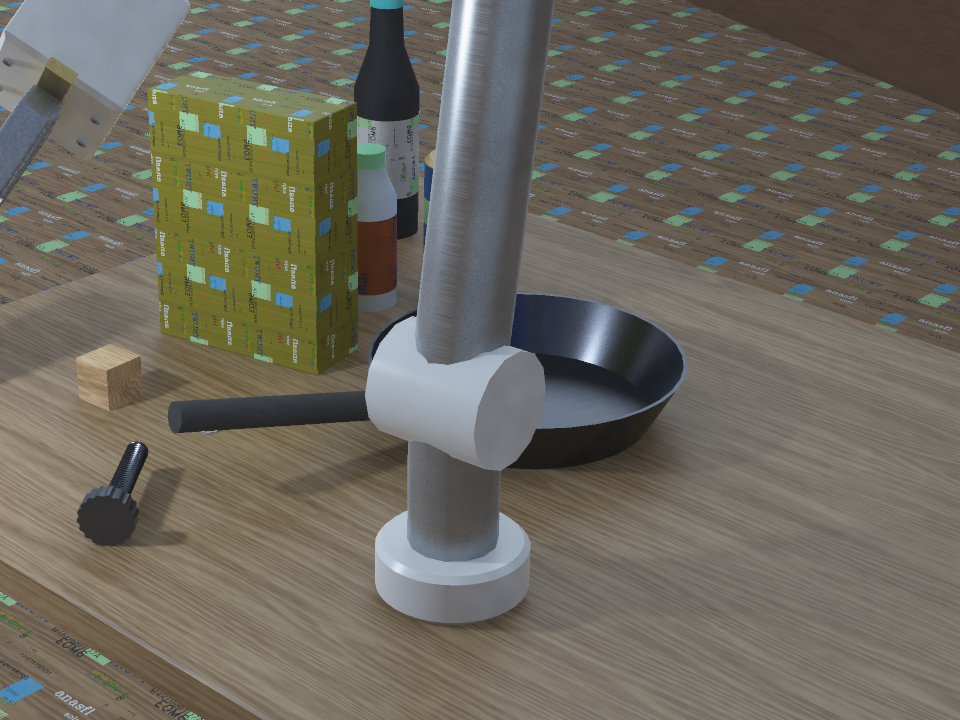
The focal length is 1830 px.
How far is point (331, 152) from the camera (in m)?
1.38
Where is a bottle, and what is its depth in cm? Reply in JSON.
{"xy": [391, 107], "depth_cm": 165.0}
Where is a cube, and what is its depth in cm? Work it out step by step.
Location: (109, 377)
Edges: (107, 345), (111, 409)
Size in the image = sqrt((111 - 107)^2 + (409 - 345)^2) = 64 px
True size: about 5.1 cm
Distance from the camera = focal length * true size / size in the image = 1830 * 5.1 / 64 = 145.8 cm
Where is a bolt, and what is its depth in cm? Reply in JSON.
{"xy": [114, 502], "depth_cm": 118.5}
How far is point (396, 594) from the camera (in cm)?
112.7
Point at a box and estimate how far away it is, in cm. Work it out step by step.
Location: (256, 219)
Edges: (251, 82), (254, 358)
Size in the image = sqrt((254 - 251)^2 + (358 - 82)^2) = 276 px
True size: about 21.8 cm
Distance from the camera = focal length * true size / size in the image = 1830 * 21.8 / 276 = 144.5 cm
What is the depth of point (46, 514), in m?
1.23
